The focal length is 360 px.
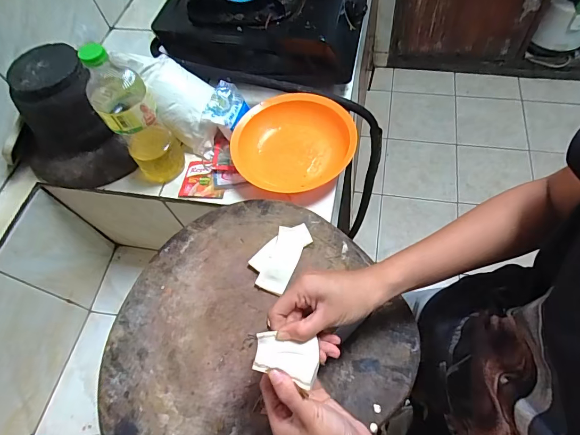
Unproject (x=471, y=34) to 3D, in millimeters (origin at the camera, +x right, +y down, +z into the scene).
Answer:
(792, -796, 1533)

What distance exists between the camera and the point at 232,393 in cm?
42.7

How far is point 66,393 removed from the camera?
29.71 inches

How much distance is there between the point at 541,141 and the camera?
1.46m

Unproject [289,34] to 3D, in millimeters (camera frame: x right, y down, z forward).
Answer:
(-1, -316, 624)

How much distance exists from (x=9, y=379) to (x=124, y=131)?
0.50 meters

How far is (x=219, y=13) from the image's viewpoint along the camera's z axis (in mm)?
636

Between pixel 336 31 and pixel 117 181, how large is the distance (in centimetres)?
47.5

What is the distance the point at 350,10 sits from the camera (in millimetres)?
673

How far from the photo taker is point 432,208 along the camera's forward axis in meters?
1.39

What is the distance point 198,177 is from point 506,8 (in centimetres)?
151.9

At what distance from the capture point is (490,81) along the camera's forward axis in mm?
1642

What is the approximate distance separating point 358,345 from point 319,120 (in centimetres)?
39.0

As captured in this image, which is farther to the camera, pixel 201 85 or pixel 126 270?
pixel 126 270

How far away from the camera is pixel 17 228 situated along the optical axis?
2.125ft

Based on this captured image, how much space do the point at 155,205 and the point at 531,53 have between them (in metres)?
1.75

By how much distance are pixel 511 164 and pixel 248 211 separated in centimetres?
132.2

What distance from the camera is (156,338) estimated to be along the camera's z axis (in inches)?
18.37

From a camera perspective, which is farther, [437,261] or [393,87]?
[393,87]

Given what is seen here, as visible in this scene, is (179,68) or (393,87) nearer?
(179,68)

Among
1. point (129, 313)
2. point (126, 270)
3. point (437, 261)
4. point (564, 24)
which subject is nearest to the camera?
point (437, 261)

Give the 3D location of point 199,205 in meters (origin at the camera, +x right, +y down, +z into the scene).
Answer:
(-0.154, -0.022, 0.630)

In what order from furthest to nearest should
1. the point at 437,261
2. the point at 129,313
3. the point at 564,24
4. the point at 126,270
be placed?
1. the point at 564,24
2. the point at 126,270
3. the point at 129,313
4. the point at 437,261
